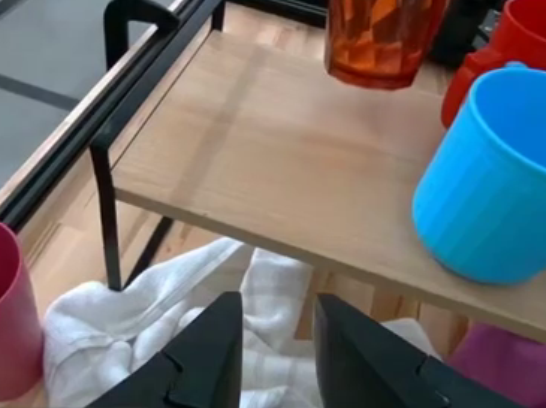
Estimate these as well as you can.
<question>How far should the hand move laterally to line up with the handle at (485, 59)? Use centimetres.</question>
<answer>right 13.3 centimeters</answer>
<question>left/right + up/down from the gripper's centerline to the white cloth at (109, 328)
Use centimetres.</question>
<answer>left 11.1 centimeters; down 13.9 centimeters</answer>
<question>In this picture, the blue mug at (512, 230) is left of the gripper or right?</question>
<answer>right</answer>
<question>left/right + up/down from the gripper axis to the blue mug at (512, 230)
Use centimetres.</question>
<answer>right 12.0 centimeters; down 2.3 centimeters</answer>
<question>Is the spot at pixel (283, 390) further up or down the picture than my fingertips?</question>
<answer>down</answer>
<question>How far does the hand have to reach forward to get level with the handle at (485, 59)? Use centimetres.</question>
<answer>20.5 centimeters</answer>
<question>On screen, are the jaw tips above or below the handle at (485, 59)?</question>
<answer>below</answer>
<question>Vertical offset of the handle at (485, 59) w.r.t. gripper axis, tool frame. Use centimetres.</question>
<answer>up 5.5 centimeters</answer>
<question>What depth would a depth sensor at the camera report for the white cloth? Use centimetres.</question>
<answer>37.0 centimeters</answer>
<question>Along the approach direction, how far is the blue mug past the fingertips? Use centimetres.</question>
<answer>12.2 centimeters</answer>
